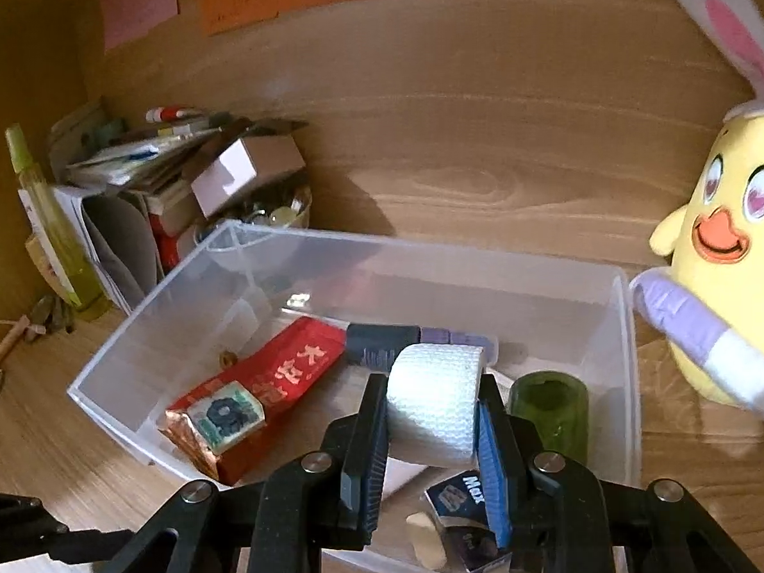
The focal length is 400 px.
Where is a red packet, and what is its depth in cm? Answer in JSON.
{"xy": [225, 436], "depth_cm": 17.0}
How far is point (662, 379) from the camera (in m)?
0.218
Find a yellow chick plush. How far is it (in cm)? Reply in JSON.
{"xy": [741, 331], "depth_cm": 13.8}
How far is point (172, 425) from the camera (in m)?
0.184
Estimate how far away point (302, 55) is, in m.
0.267
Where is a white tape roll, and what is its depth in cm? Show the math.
Position in the image: (432, 381)
Endpoints: (387, 398), (474, 408)
Span in the image = √((474 - 387)² + (408 - 398)²) = 88 px
Physical span ≈ 2.4 cm
Depth = focal length · physical span / span in the image = 400 · 2.4 / 88 = 10.9 cm
